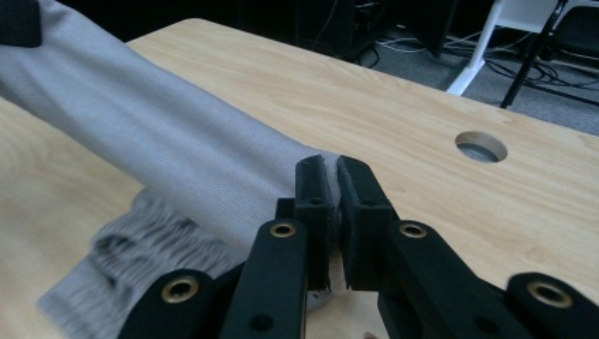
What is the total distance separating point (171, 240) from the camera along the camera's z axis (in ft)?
0.737

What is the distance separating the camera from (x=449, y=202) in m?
0.267

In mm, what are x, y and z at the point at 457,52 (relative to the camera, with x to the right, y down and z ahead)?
(965, -710, 1863)

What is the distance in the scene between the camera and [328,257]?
0.081 meters

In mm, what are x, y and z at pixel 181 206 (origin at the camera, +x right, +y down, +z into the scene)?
(-44, 14, 114)

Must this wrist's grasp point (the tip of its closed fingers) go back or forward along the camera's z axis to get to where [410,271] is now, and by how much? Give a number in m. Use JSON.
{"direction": "back", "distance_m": 0.052}

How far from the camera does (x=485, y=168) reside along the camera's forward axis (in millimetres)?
295

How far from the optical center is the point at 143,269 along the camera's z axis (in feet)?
0.704

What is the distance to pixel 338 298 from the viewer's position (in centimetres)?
21.0

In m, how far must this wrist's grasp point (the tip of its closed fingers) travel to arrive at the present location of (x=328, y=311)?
0.128

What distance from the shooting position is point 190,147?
128mm

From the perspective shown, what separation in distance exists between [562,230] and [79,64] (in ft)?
1.151

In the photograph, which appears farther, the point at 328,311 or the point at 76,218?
the point at 76,218

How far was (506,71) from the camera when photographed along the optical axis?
1685 mm

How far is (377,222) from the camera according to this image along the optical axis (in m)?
0.077

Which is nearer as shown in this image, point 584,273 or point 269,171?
point 269,171

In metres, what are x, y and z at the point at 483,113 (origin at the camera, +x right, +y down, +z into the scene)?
(0.217, -0.065, 0.358)

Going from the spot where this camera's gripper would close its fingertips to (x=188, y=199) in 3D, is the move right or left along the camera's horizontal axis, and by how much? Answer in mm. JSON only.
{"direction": "left", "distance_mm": 48}

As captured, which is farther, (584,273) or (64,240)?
(64,240)

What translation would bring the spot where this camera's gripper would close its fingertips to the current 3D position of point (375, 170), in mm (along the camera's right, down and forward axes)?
(65, -6, 184)

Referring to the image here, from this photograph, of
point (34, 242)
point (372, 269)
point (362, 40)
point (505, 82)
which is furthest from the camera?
point (362, 40)

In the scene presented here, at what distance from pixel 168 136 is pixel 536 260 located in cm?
26.5

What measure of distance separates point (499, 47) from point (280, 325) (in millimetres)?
2232

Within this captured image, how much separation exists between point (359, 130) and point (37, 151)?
0.346 meters

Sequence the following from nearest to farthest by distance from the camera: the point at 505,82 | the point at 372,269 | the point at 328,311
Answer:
the point at 372,269
the point at 328,311
the point at 505,82

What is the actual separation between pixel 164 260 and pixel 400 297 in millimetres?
190

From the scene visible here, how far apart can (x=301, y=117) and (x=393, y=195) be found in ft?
0.470
